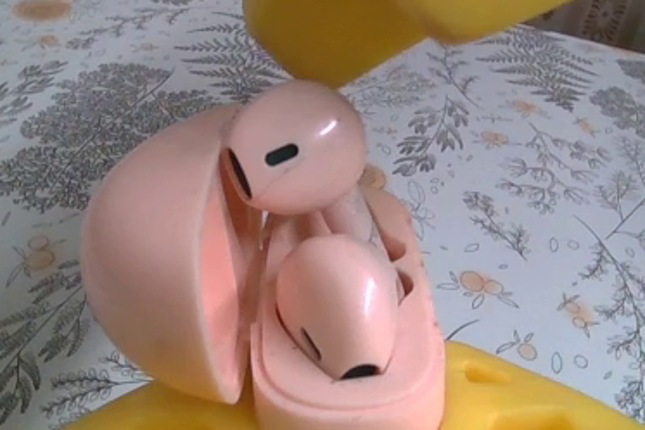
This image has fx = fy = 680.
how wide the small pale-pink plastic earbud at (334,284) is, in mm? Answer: 12 millimeters
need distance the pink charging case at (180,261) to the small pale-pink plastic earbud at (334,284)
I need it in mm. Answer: That's roughly 15 millimeters.
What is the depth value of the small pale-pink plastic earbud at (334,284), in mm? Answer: I'd estimate 65 millimeters.
